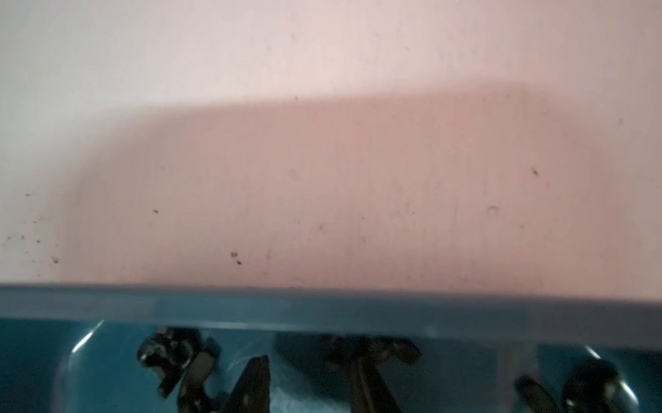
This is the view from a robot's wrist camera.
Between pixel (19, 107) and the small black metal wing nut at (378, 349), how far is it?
20.2 cm.

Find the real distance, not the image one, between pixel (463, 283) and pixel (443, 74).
7.6 cm.

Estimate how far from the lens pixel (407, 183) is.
11.1 cm.

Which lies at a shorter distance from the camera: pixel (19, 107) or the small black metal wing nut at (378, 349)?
The small black metal wing nut at (378, 349).

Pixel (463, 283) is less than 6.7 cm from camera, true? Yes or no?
No.

